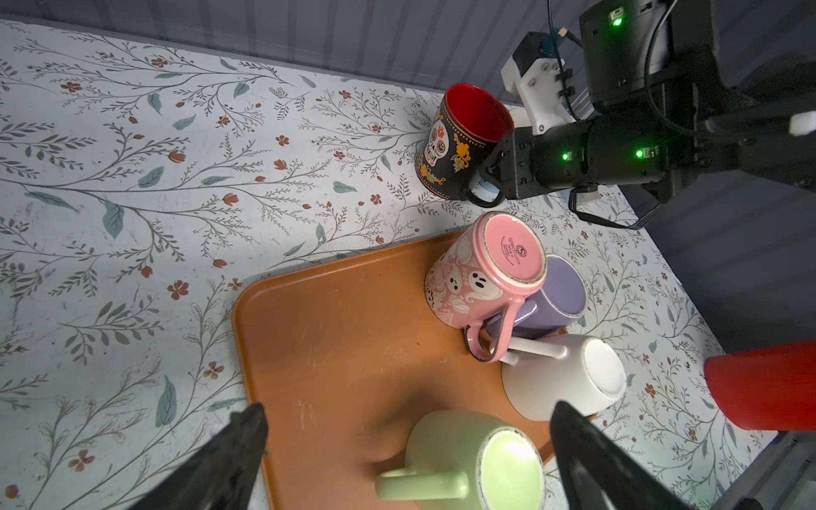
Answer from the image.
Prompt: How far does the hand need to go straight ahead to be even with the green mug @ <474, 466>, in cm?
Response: 5.0 cm.

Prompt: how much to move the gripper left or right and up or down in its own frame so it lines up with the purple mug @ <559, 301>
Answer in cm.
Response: 16.6 cm right and 9.3 cm down.

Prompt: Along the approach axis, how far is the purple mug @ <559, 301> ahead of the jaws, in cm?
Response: 19.2 cm.

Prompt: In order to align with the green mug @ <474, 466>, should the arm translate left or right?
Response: Right.

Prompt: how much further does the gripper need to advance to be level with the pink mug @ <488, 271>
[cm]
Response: 16.0 cm.

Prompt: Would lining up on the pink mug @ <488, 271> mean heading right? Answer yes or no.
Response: Yes.

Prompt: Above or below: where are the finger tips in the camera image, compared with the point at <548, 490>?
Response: Above.

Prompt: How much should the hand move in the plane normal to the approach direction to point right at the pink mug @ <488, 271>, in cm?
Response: 7.4 cm right and 3.9 cm down.

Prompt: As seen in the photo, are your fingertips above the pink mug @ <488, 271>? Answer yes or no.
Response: No.

